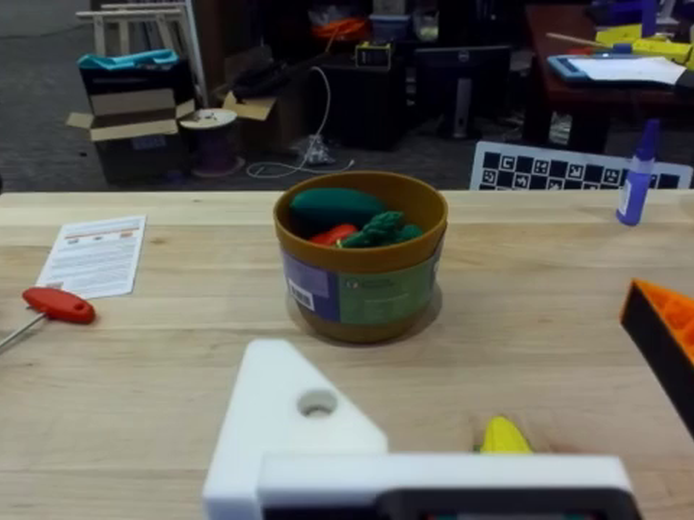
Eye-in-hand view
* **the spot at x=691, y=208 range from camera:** 0.601 m.
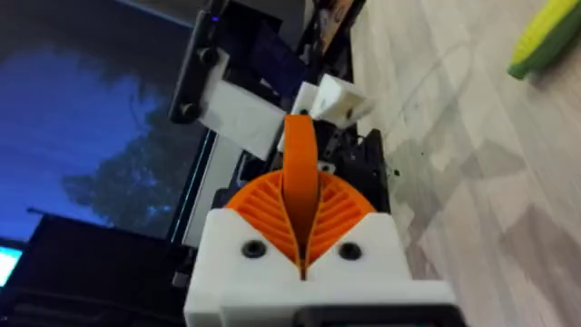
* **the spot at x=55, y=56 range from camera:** 2.428 m.
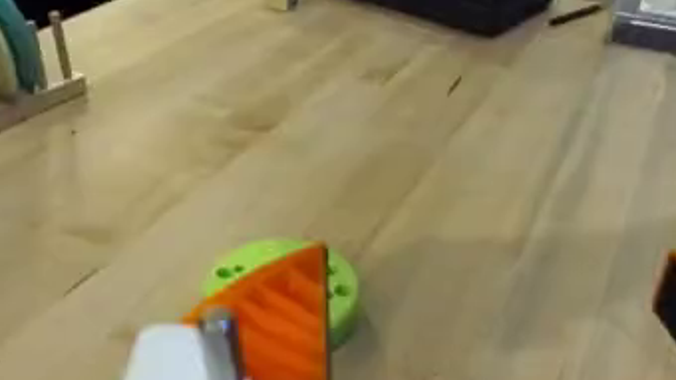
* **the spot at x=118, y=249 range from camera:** 0.459 m.
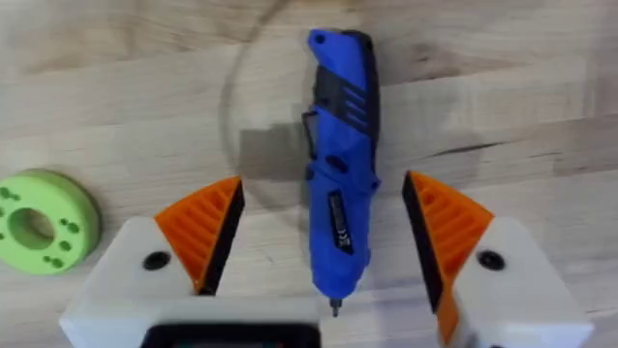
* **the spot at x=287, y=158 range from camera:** 0.286 m.
